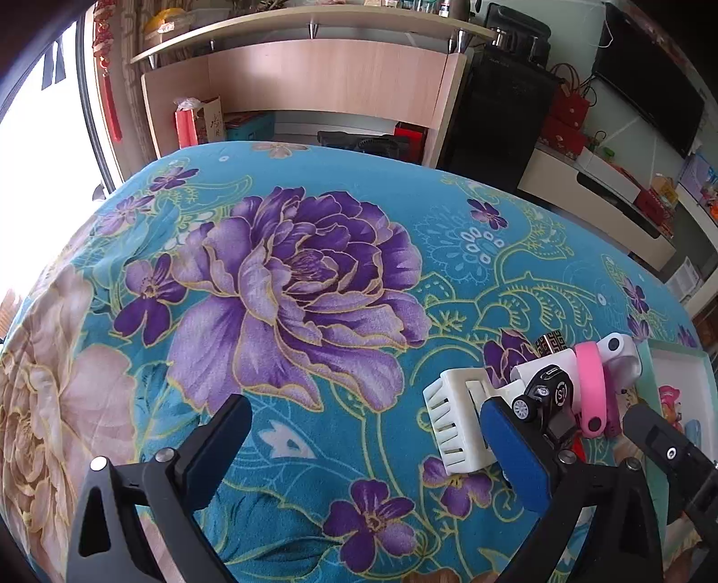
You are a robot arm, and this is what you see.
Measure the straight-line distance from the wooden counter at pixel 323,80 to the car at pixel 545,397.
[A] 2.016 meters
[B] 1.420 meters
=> [B] 1.420 meters
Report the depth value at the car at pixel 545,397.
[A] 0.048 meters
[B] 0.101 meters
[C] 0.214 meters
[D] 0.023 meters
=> [B] 0.101 meters
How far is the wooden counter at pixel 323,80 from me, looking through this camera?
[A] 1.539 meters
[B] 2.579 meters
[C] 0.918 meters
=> [C] 0.918 meters
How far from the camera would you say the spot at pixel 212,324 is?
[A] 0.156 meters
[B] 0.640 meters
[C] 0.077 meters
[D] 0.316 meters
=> [A] 0.156 meters
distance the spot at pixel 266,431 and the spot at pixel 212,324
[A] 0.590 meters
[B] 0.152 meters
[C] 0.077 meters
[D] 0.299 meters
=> [C] 0.077 meters
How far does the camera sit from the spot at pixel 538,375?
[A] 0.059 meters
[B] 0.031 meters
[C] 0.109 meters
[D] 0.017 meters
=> [C] 0.109 meters
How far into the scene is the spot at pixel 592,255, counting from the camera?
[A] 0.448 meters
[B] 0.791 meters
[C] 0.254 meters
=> [C] 0.254 meters
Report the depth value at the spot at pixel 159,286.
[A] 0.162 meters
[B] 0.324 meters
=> [A] 0.162 meters
